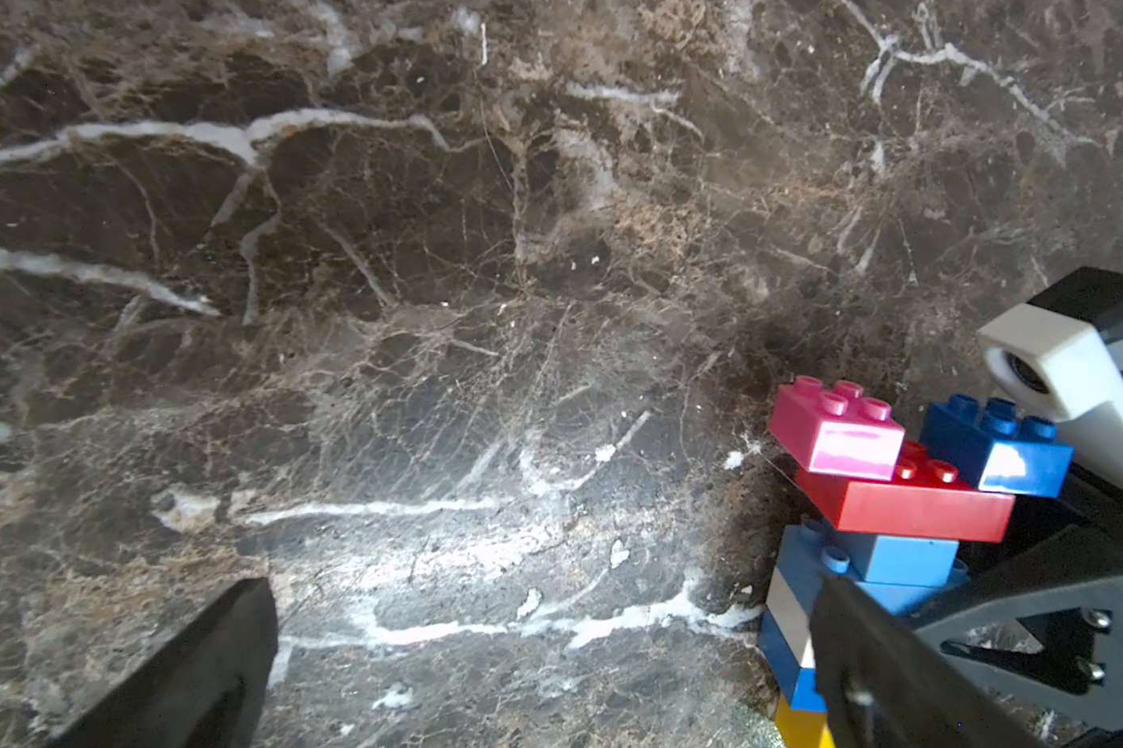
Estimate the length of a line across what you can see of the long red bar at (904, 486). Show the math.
True size ~ 3.5 cm
Edges: (901, 535), (908, 442)
Size in the image = sqrt((908 - 901)**2 + (535 - 442)**2) = 93 px
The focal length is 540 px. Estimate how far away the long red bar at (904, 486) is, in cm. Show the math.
Depth = focal length * true size / size in the image = 540 * 3.5 / 93 = 20.3 cm
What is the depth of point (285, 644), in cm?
17.1
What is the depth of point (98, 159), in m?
0.145
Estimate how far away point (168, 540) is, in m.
0.157
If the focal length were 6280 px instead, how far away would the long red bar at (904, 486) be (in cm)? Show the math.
Depth = focal length * true size / size in the image = 6280 * 3.5 / 93 = 236.3 cm
